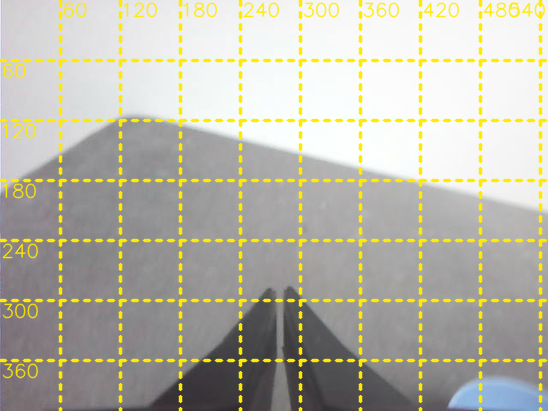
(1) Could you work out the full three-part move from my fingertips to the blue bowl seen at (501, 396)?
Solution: right: 15.7 cm / down: 15.5 cm / forward: 10.9 cm
